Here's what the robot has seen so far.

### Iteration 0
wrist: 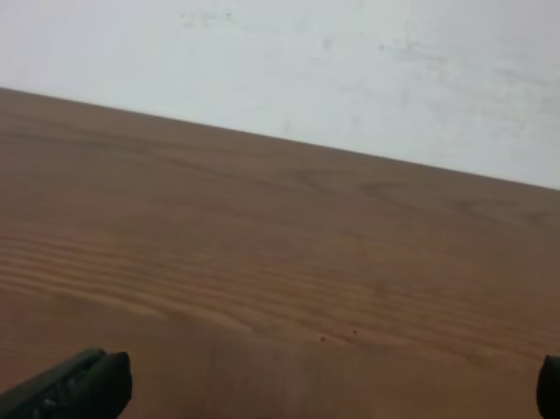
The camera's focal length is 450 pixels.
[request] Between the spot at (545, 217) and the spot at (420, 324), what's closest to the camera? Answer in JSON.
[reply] {"result": "spot at (420, 324)"}
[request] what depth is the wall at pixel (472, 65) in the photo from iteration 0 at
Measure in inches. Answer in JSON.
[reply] {"result_in": 21.0}
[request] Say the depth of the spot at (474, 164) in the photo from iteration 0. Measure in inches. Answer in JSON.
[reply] {"result_in": 23.4}

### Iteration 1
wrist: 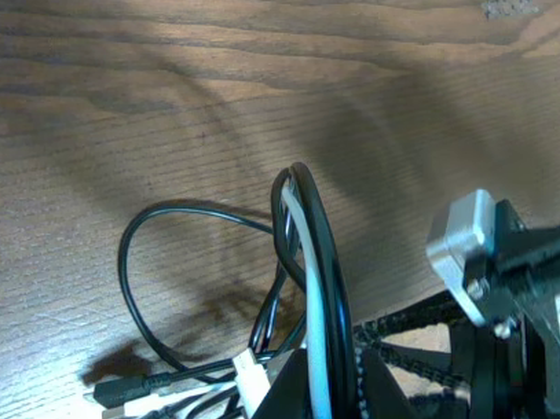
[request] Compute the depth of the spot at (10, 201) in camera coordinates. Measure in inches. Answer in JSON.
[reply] {"result_in": 8.2}

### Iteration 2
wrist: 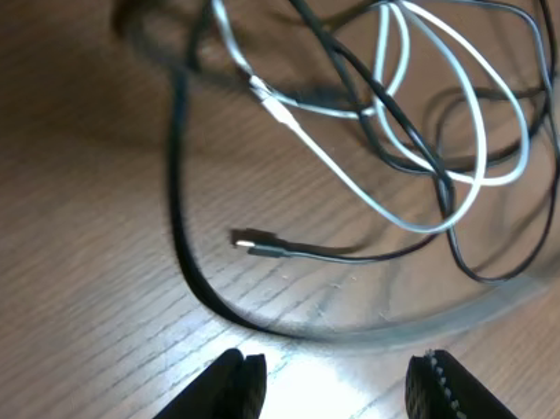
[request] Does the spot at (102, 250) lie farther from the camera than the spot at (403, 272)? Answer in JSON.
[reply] {"result": false}
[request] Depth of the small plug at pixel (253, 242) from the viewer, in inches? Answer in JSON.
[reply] {"result_in": 8.7}
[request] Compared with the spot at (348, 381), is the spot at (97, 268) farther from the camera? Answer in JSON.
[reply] {"result": false}

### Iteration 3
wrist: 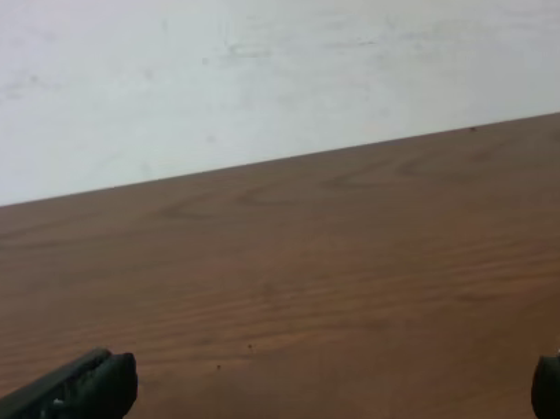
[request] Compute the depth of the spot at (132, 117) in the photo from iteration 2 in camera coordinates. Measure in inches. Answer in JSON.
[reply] {"result_in": 8.1}
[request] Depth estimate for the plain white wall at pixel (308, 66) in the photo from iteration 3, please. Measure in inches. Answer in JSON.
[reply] {"result_in": 22.7}
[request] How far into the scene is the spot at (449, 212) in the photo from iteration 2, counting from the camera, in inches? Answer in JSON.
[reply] {"result_in": 9.9}
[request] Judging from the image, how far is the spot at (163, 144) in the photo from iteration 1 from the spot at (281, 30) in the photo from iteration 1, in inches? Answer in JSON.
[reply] {"result_in": 4.0}
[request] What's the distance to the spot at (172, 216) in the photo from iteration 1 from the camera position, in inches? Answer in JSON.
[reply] {"result_in": 9.3}
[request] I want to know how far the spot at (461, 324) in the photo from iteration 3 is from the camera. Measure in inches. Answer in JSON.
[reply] {"result_in": 12.4}
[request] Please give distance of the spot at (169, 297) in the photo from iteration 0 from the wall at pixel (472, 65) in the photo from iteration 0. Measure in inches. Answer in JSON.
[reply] {"result_in": 17.5}
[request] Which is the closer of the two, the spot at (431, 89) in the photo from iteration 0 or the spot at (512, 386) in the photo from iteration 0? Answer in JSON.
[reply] {"result": "spot at (512, 386) in the photo from iteration 0"}
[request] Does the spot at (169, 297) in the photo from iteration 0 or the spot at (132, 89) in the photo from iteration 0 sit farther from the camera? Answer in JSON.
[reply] {"result": "spot at (132, 89) in the photo from iteration 0"}
